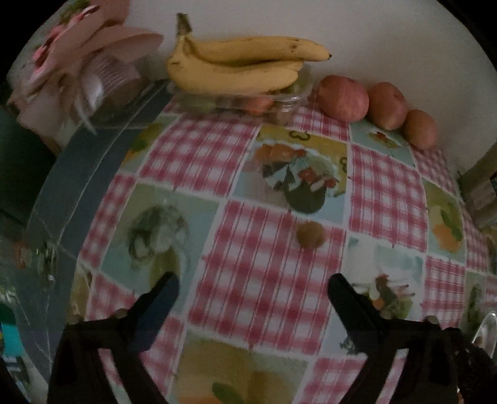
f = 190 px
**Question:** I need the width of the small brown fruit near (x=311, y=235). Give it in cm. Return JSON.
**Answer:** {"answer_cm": 2.5}

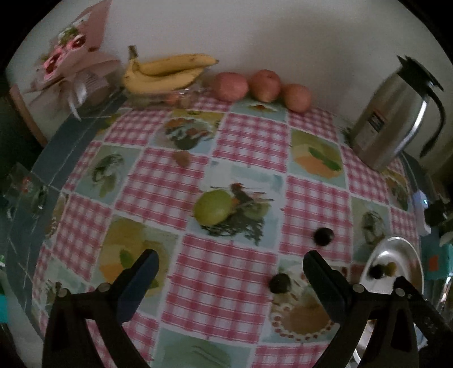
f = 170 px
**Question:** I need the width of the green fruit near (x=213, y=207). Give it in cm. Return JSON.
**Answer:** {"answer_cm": 5.0}

